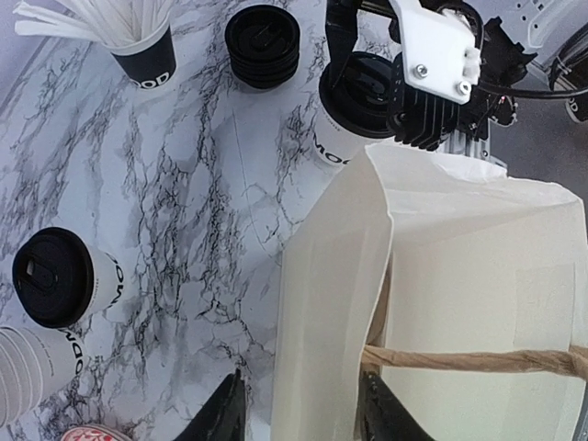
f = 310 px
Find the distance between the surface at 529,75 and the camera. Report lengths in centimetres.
48.4 cm.
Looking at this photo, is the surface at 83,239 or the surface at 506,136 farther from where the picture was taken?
The surface at 506,136.
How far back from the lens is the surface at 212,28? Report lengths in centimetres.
39.6 cm.
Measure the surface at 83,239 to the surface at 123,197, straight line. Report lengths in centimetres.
7.6 cm.
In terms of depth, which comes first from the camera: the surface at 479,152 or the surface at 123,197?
The surface at 123,197.
